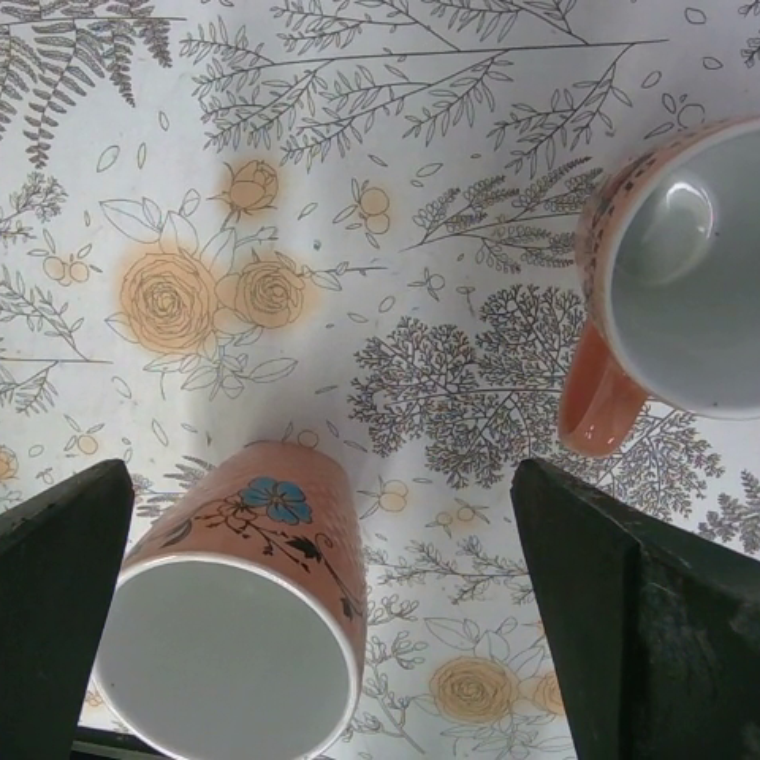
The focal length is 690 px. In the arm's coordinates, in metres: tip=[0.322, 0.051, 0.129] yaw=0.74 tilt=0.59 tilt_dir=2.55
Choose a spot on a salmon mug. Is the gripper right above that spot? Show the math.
Salmon mug: pixel (257, 547)
Spot straight below the gripper: (373, 341)
Gap right in the image ≈ -0.022 m
Gap up in the image ≈ -0.035 m
Image right, in the arm's axes = (cos(yaw), sin(yaw)) = (cos(0.74), sin(0.74)) = (0.738, 0.674)
Image up, in the arm's axes = (-sin(yaw), cos(yaw)) = (-0.674, 0.738)
Move = gap right × image right + gap up × image up = -0.022 × (0.738, 0.674) + (-0.035) × (-0.674, 0.738) = (0.007, -0.041) m
New position = tip + move = (0.322, 0.051) + (0.007, -0.041) = (0.329, 0.010) m
Length of the move = √(0.007² + (-0.041)²) = 0.042 m
Lined up (within 0.02 m)? 0.042 ≥ 0.02, so no
